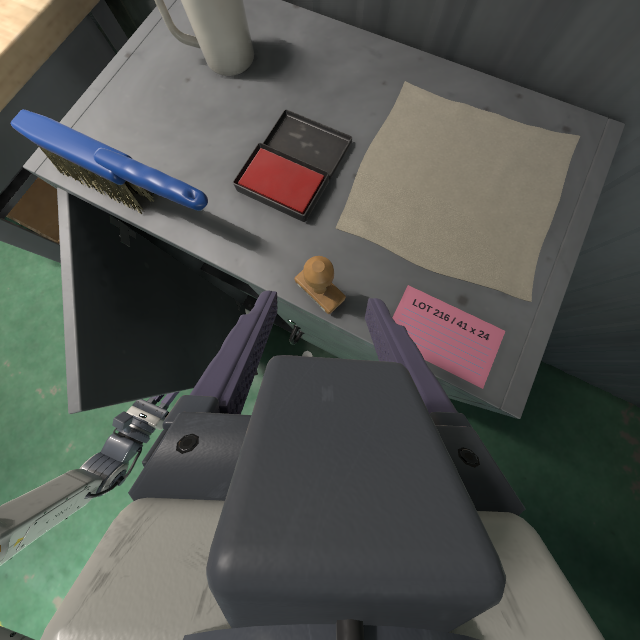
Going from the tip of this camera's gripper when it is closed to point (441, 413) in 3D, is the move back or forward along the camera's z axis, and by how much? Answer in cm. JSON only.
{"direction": "back", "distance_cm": 9.1}

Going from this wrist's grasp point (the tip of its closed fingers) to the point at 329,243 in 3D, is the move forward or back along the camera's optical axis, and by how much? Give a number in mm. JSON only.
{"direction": "forward", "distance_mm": 136}

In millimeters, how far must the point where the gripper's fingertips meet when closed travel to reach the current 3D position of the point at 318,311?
120

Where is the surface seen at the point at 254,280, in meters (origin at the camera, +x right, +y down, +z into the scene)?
(-0.085, -0.051, 0.297)

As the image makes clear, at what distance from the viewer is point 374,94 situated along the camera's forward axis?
0.345m

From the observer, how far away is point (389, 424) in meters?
0.037

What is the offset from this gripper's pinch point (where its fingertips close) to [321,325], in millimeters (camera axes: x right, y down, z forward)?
(1, 19, 175)

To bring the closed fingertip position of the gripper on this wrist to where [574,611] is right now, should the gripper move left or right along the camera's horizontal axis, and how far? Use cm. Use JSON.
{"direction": "right", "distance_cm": 3.7}

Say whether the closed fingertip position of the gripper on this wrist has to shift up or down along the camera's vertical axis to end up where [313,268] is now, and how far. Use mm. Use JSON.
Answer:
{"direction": "up", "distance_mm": 37}

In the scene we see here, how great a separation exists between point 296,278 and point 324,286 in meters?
0.062

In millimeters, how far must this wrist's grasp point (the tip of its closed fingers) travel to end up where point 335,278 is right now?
135

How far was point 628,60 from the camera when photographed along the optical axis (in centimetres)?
28.2

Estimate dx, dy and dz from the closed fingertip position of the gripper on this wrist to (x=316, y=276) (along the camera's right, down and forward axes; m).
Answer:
(-0.005, -0.030, 0.049)

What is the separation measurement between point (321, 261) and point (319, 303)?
0.221ft

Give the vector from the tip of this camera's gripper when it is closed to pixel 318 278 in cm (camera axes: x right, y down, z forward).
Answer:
(-0.3, -2.9, 5.0)

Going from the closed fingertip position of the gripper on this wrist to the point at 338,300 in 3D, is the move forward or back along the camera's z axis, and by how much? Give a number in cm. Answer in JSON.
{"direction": "forward", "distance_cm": 10.5}

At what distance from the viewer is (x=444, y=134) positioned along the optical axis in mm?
329

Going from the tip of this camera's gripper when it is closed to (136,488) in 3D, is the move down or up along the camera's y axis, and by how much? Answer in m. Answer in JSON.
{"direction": "down", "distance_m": 0.044}

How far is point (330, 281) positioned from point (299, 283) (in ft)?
0.203

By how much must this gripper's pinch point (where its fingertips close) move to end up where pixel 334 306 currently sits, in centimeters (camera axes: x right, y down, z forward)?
(1.6, -0.5, 10.4)
